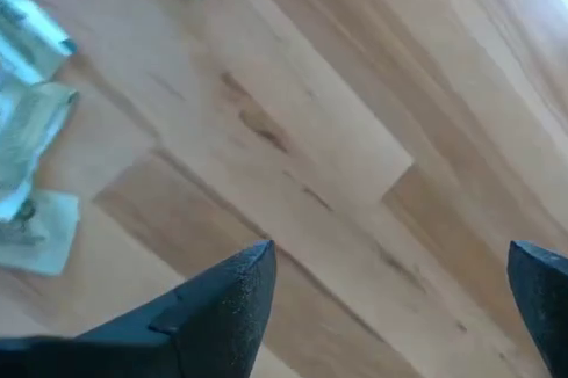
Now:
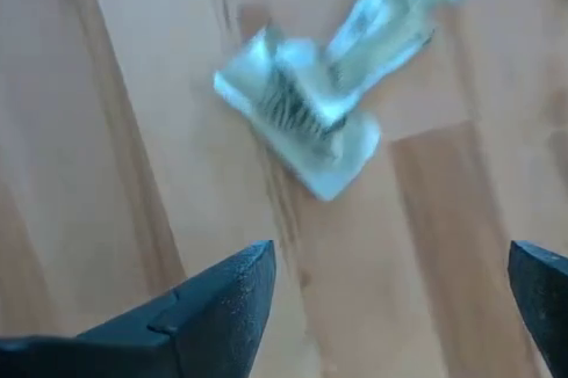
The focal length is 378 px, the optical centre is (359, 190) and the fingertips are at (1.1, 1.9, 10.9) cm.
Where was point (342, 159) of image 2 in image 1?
[51, 236]
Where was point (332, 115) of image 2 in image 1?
[10, 210]
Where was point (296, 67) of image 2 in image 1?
out of view
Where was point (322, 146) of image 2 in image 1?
[26, 236]
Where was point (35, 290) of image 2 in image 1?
out of view
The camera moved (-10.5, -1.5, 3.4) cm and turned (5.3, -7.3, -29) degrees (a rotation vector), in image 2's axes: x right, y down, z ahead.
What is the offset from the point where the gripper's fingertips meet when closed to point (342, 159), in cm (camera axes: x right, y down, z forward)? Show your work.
Same point in image 1: (51, 236)
Lens distortion: small
With the camera's turn undone = (51, 236) rotated by (-5.3, 7.3, 29) degrees = (129, 134)
Shift in x = 129 − 342 = -213 px
Pixels from centre = 129 − 359 = -230 px
Depth = (focal length × move right − pixels from centre × move ahead) / shift = (378 × (-10.5) − (-230) × 3.4) / (-213) = (-3969 − (-782)) / (-213) = -3187 / (-213) = 15.0 cm
Right of the camera = (x − centre x) × depth / focal length = (342 − 359) × 15.0 / 378 = -0.7 cm
Down from the camera = (y − centre y) × depth / focal length = (159 − 190) × 15.0 / 378 = -1.2 cm
From the fingertips = (right, down, depth) − fingertips = (-0.7, -1.2, 15.0) − (1.1, 1.9, 10.9) = (-1.8, -3.1, 4.1) cm
Between the fingers? no
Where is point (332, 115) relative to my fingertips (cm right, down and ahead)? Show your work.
Same point in image 1: (10, 210)
Lens distortion: small
With the camera's turn undone = (10, 210) rotated by (-5.3, 7.3, 29) degrees = (113, 97)
Shift in x = 113 − 332 = -219 px
Pixels from centre = 113 − 359 = -246 px
Depth = (focal length × move right − pixels from centre × move ahead) / shift = (378 × (-10.5) − (-246) × 3.4) / (-219) = (-3969 − (-836.4)) / (-219) = -3132.6 / (-219) = 14.3 cm
Right of the camera = (x − centre x) × depth / focal length = (332 − 359) × 14.3 / 378 = -1.0 cm
Down from the camera = (y − centre y) × depth / focal length = (115 − 190) × 14.3 / 378 = -2.8 cm
From the fingertips = (right, down, depth) − fingertips = (-1.0, -2.8, 14.3) − (1.1, 1.9, 10.9) = (-2.1, -4.7, 3.4) cm
Between the fingers? no
